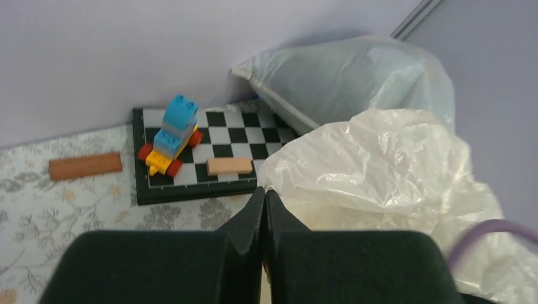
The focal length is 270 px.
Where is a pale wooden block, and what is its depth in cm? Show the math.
Pixel: (229, 166)
Edges: (206, 167), (252, 164)
Apparent size = sqrt((252 - 206)**2 + (167 - 164)**2) = 46 px
Actual size ~ 7.9 cm
Distance from the camera = focal length * actual size / apparent size = 270 * 7.9 / 46 = 46.4 cm
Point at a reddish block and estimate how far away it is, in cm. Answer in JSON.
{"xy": [85, 166], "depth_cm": 39.9}
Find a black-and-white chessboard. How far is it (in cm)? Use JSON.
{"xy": [247, 136], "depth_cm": 51.9}
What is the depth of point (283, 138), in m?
0.555
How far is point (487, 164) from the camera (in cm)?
67.2
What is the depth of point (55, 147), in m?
0.405
